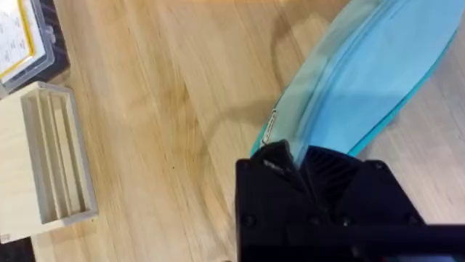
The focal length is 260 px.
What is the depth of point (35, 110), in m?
0.35
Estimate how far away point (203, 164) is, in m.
0.31
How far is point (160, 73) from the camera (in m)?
0.34
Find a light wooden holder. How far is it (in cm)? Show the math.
Location: (54, 156)
Edges: (21, 90), (50, 230)
Apparent size = √((50 - 21)² + (230 - 90)²) = 143 px
Actual size ≈ 18.5 cm
Depth = focal length × actual size / apparent size = 260 × 18.5 / 143 = 33.6 cm
